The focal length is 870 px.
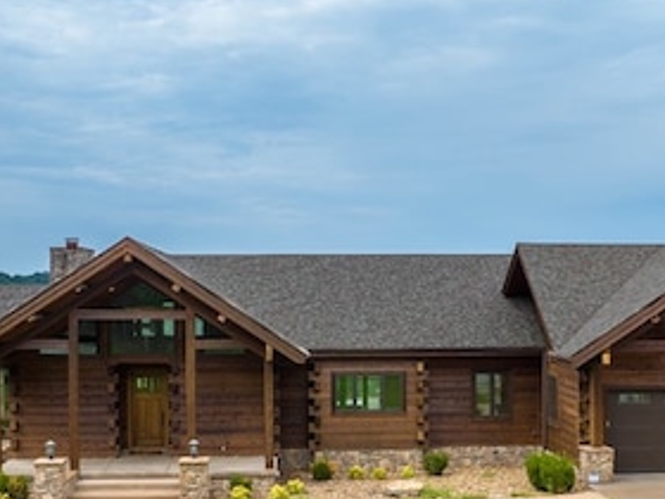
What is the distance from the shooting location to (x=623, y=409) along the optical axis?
20915 mm

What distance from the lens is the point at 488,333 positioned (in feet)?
76.6

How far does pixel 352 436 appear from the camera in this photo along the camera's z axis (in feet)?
74.7

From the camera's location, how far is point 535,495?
1891 centimetres

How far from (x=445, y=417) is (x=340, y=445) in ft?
9.69

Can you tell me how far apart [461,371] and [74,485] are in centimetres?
1033

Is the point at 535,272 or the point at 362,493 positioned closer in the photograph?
the point at 362,493

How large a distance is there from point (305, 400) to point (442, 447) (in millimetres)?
3933

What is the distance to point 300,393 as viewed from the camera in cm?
2311

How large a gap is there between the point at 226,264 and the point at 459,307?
745cm

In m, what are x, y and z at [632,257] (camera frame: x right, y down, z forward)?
(8.82, 0.29, 25.41)

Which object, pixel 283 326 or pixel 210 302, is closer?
pixel 210 302

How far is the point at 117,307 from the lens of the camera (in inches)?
836

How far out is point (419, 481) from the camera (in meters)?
20.6

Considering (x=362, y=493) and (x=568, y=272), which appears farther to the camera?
(x=568, y=272)

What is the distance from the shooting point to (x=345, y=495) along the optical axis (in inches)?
767

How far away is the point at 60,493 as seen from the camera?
1828 cm

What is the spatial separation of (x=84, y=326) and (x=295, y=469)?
6.58m

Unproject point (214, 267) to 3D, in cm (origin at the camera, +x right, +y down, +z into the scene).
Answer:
(-362, 60, 2706)

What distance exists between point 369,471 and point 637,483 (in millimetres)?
6544

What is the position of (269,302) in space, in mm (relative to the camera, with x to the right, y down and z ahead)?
(-1780, 1564, 24785)
